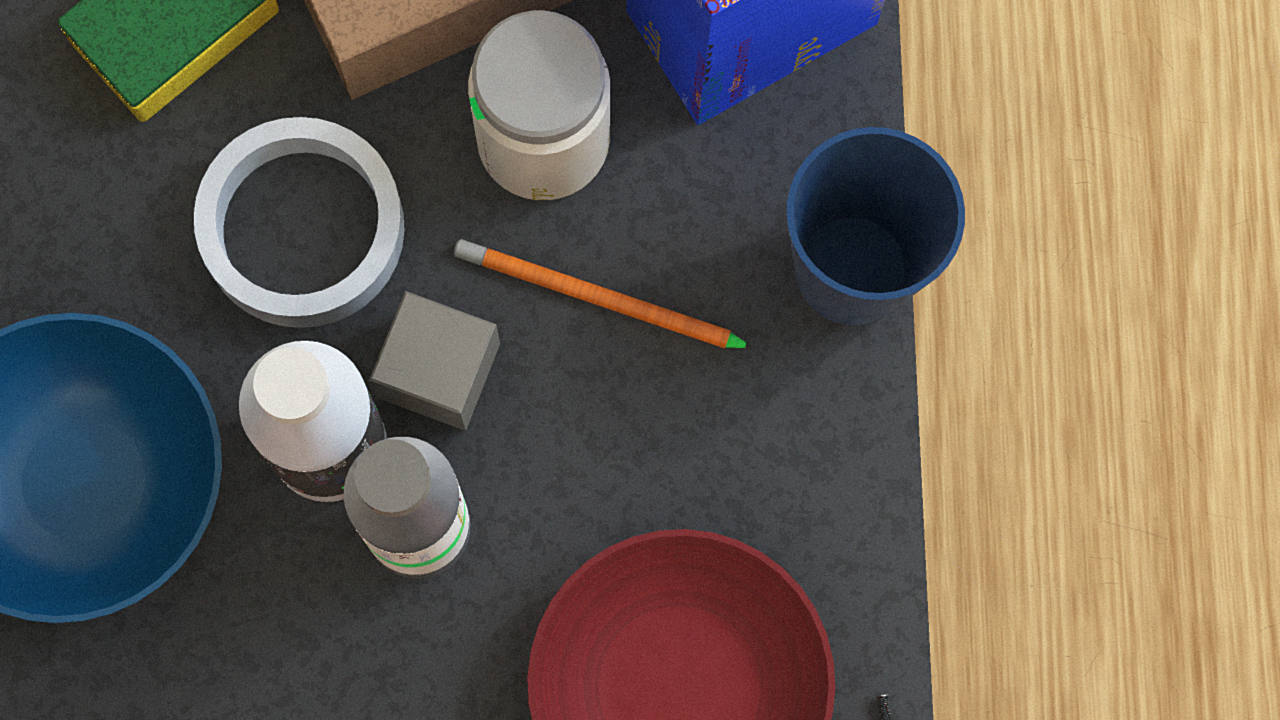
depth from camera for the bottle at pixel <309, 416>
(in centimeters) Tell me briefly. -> The depth is 99.5 cm.
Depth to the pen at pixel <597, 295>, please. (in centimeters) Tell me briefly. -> The camera is 114.1 cm from the pen at pixel <597, 295>.
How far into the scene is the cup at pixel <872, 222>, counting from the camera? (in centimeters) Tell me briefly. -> Roughly 115.5 cm.
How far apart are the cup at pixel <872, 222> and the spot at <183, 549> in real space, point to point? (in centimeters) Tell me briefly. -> Looks like 35.6 cm.
